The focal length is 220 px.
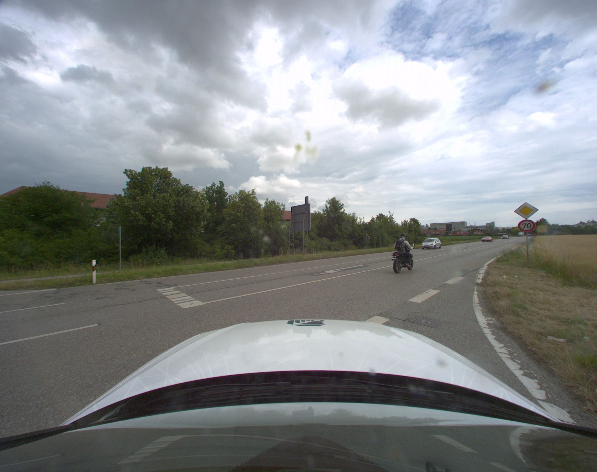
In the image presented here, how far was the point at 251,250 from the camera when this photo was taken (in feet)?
74.1

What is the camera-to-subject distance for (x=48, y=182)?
20.0 meters

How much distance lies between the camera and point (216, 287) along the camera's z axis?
7868 millimetres

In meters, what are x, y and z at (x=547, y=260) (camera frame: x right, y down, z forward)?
(12.15, 1.27, 11.10)

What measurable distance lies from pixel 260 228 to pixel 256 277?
1859 cm

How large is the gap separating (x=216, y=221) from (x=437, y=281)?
25604mm

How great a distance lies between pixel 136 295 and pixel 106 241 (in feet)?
54.2

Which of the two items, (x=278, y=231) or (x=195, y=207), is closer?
(x=195, y=207)

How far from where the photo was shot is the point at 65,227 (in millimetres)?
20776

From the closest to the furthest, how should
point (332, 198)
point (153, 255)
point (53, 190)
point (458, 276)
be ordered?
point (458, 276), point (153, 255), point (53, 190), point (332, 198)

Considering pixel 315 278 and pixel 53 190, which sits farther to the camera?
pixel 53 190

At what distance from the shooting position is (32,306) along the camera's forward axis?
6.13 metres

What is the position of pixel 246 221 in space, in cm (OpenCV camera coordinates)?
(-593, -139, 2367)

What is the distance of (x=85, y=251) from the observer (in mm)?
17818

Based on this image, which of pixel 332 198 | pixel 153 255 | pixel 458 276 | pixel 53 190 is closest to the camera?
pixel 458 276

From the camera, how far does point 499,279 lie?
7.38 metres

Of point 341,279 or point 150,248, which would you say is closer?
point 341,279

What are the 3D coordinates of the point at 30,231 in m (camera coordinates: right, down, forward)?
(-23.01, -0.27, 18.89)

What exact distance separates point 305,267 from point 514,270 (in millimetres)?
9435

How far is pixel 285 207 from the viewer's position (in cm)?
3426

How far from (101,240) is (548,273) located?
28.5 meters

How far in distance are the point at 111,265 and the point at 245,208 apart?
1225 cm

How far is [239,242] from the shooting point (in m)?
22.7
